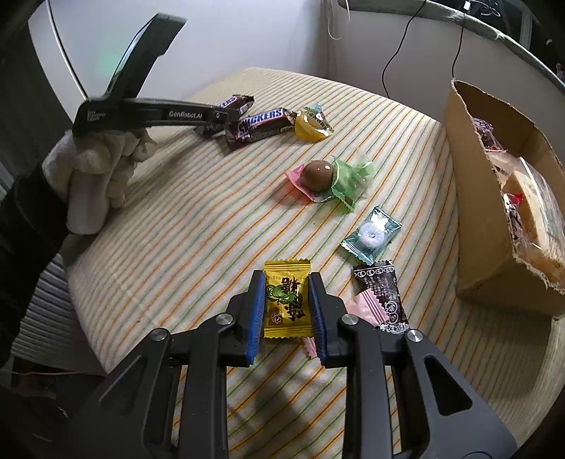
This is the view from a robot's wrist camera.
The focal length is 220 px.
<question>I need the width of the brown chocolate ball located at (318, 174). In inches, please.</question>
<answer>1.0 inches or so.</answer>
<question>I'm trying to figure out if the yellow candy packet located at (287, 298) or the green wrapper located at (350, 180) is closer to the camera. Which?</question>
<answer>That would be the yellow candy packet.</answer>
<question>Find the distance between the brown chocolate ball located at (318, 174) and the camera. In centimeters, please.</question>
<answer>That's 15.9 centimeters.</answer>
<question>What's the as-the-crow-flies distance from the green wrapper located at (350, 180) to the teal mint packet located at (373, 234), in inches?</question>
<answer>Around 1.8 inches.</answer>
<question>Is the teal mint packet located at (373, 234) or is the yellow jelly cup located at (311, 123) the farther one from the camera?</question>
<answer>I think the yellow jelly cup.</answer>
